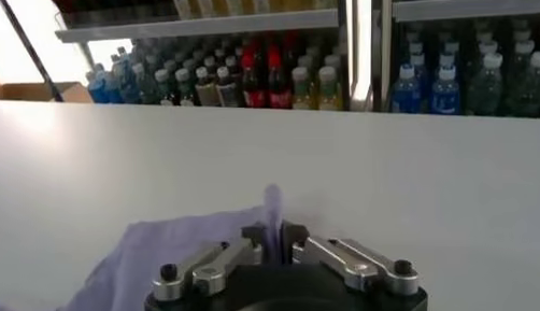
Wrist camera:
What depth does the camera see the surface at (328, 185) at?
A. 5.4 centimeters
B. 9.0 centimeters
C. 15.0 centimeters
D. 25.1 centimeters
D.

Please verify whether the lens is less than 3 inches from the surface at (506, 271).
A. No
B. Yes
A.

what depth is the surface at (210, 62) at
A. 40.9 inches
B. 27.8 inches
A.

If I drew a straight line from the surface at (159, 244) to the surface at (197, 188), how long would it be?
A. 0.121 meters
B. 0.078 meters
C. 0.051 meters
C.

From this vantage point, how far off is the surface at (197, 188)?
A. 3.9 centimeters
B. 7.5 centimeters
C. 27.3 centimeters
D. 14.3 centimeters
C.

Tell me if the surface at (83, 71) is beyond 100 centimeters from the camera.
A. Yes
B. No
A.

